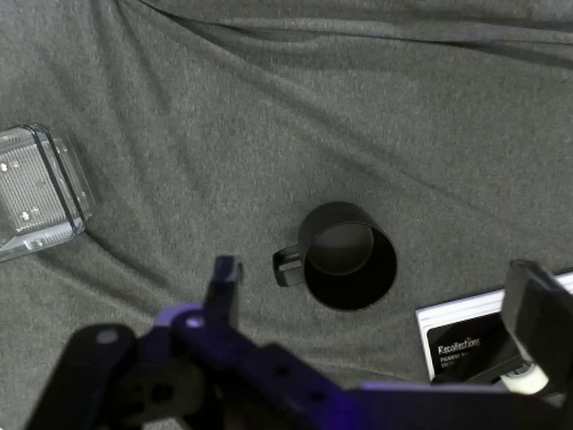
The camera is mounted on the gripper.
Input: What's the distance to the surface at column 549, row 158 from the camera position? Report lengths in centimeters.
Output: ~50.7 centimeters
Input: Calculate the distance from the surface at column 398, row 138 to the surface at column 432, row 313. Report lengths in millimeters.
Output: ~195 millimeters
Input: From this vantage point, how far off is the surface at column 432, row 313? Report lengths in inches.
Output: ~21.2 inches
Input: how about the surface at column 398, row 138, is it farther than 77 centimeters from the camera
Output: No
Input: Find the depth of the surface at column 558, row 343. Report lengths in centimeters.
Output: ~13.1 centimeters
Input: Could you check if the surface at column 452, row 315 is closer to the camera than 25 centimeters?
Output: No
